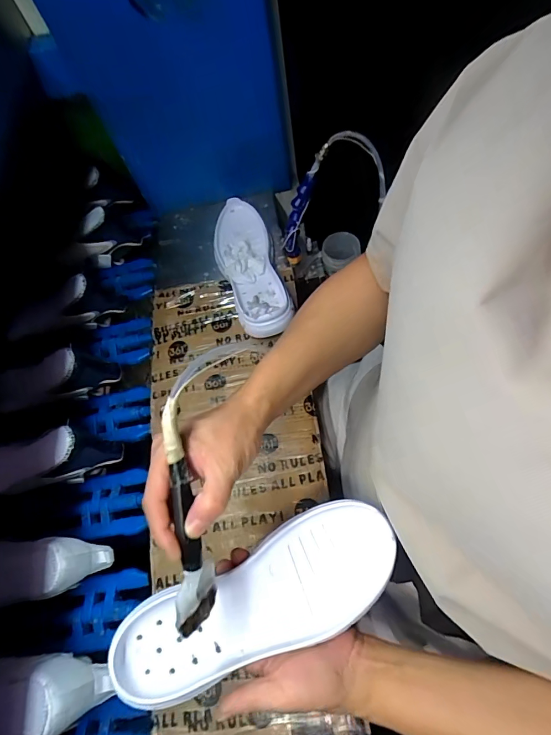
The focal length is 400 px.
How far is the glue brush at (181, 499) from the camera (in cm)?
30.7
